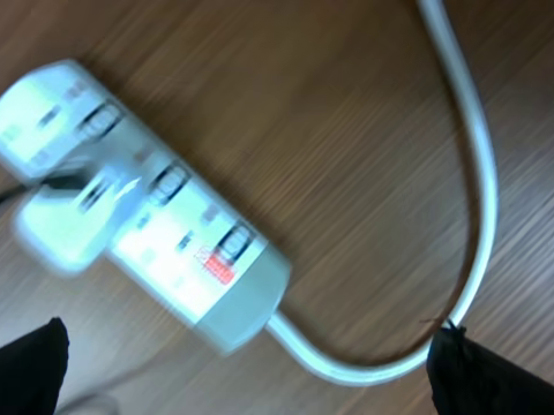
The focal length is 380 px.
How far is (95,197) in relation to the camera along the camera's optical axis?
0.608 ft

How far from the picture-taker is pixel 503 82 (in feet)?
0.830

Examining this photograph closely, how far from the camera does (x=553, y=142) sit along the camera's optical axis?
10.23 inches

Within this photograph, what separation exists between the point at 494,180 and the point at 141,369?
0.273m

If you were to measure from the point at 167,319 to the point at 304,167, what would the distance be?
0.140 metres

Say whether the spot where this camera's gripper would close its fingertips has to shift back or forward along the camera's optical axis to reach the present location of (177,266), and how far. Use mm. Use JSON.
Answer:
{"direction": "forward", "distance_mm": 131}

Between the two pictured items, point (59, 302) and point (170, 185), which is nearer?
point (170, 185)

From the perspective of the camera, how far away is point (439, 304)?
26.6cm

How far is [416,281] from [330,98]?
13.7 centimetres

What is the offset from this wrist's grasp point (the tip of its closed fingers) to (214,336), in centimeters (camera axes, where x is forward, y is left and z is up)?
(14.3, 3.3, -4.8)

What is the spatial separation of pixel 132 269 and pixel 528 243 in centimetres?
26.4

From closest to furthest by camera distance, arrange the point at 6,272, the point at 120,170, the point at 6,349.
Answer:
the point at 6,349, the point at 120,170, the point at 6,272

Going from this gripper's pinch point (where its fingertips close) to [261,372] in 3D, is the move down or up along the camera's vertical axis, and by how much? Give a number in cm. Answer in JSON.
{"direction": "down", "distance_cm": 8.2}

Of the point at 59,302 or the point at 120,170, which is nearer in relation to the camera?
the point at 120,170

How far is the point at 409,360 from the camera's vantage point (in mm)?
265

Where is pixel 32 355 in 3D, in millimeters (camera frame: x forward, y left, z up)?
(76, 52, -32)

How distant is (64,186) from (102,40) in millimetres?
109

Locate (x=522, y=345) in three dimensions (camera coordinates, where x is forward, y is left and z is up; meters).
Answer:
(0.274, -0.171, -0.097)

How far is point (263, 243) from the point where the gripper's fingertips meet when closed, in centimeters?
14.2

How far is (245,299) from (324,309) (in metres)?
0.061

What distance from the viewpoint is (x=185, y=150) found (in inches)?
9.54

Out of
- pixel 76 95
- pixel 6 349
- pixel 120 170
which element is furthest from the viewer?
pixel 76 95

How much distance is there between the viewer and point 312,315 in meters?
0.261

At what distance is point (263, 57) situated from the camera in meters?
0.240

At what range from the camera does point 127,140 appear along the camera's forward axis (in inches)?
8.58

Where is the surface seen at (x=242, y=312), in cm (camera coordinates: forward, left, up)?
(23.4, 2.2, -6.6)

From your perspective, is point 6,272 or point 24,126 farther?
point 6,272
